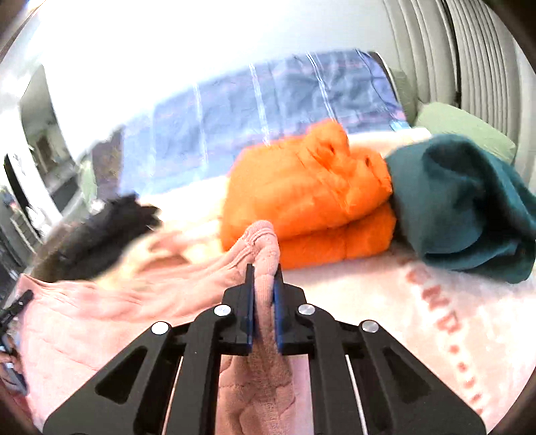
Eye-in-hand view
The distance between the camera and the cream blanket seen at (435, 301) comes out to 15 centimeters.
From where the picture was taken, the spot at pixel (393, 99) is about 73 centimeters away.
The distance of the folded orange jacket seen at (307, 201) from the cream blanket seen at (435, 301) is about 18 centimeters.
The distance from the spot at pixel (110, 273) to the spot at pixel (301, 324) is 43 centimeters.
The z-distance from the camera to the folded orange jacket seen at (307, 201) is 22 centimeters.
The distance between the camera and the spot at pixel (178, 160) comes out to 94 centimeters.
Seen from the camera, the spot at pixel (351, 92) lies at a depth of 78 centimeters.
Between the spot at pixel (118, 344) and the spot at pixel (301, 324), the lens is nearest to the spot at pixel (301, 324).
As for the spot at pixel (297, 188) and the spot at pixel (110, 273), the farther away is the spot at pixel (110, 273).
